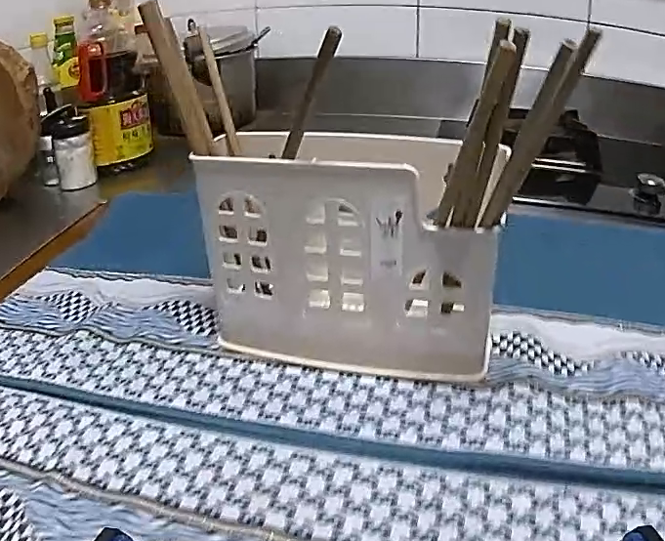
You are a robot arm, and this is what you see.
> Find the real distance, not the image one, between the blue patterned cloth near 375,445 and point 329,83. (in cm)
97.6 cm
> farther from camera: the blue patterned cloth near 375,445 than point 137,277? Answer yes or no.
no
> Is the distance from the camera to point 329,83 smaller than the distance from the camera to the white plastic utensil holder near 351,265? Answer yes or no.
no
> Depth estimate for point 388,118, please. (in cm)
115.5 cm
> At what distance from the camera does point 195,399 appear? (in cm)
37.4 cm
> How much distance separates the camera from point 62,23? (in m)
0.926 m
